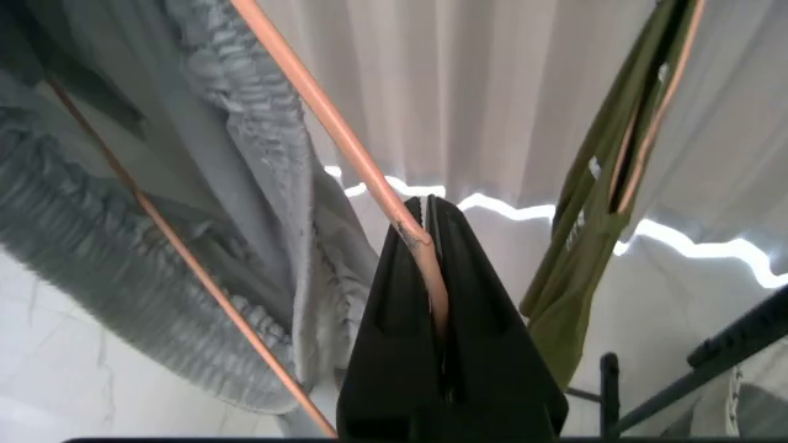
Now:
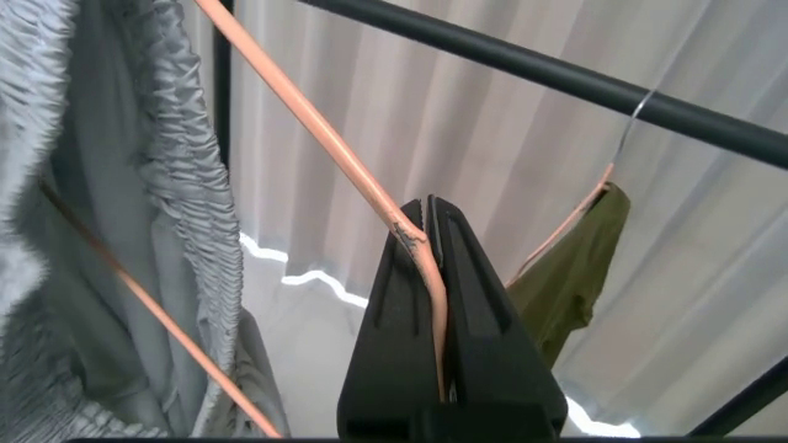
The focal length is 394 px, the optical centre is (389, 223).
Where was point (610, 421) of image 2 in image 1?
[717, 240]
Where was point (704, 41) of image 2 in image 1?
out of view
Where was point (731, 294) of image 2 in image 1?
out of view
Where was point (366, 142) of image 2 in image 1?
[379, 17]
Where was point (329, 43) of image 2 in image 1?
out of view
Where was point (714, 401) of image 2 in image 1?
out of view
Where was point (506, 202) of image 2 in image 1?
[558, 34]
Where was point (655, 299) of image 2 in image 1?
[766, 94]
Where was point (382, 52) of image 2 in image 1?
out of view
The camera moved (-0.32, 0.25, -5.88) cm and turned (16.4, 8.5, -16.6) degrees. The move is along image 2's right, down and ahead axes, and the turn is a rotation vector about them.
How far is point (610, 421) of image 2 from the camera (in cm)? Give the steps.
In image 1: (717, 240)
Lens distortion: too large to triangulate
Estimated depth ≈ 129.0 cm
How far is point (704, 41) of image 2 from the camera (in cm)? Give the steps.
In image 1: out of view, so can't triangulate
Estimated depth ≈ 77.9 cm
